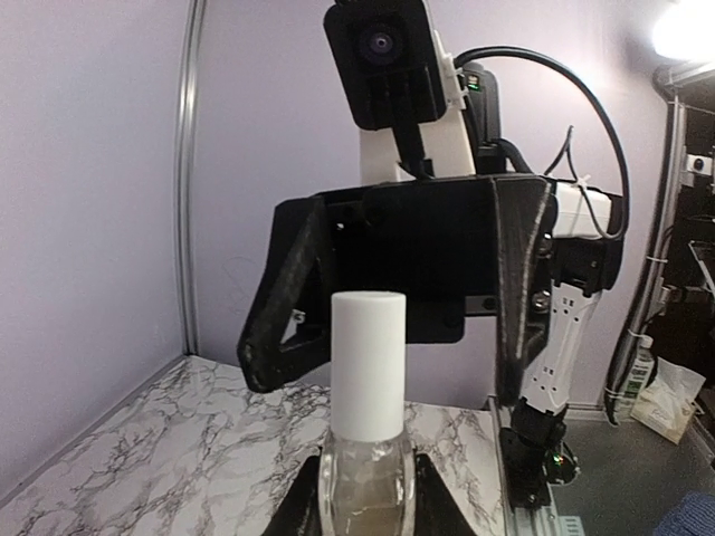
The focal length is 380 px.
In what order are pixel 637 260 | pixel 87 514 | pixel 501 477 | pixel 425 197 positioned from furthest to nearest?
pixel 637 260, pixel 501 477, pixel 87 514, pixel 425 197

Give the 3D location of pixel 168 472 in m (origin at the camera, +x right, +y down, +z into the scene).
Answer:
(-0.308, 0.310, 0.481)

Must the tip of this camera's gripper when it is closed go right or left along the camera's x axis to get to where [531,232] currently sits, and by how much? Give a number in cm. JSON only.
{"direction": "right", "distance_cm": 4.7}

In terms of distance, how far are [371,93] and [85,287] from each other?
0.66m

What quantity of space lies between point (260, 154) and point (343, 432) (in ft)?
2.42

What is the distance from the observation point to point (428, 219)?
0.14 m

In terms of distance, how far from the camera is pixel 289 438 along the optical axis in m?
0.61

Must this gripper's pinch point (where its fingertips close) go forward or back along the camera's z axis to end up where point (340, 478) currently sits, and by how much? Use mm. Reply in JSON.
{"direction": "back", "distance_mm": 20}

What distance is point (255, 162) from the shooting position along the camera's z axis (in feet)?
2.41

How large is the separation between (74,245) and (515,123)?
81.0 cm

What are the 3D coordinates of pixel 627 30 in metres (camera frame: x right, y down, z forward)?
(0.520, -0.483, 0.511)

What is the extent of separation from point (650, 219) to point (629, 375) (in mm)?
341

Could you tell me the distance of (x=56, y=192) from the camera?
45.4cm

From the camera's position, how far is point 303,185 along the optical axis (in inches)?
28.66

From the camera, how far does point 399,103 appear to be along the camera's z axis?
12.7 centimetres

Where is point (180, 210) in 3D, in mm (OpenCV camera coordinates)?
(-416, -145, 777)

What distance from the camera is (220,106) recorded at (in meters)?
0.71

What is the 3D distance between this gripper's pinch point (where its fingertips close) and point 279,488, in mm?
497

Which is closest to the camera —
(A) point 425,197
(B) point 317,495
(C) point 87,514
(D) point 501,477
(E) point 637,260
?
(B) point 317,495

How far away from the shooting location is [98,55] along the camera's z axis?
461mm

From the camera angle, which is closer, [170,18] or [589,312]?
[589,312]

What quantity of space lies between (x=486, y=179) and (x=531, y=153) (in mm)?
597

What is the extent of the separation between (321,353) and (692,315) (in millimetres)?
879

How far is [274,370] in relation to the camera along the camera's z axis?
10.0cm

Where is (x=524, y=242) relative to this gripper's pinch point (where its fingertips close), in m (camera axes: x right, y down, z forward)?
(0.043, -0.062, 0.005)

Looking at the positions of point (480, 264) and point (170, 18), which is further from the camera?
point (170, 18)

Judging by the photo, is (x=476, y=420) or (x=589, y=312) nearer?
(x=589, y=312)
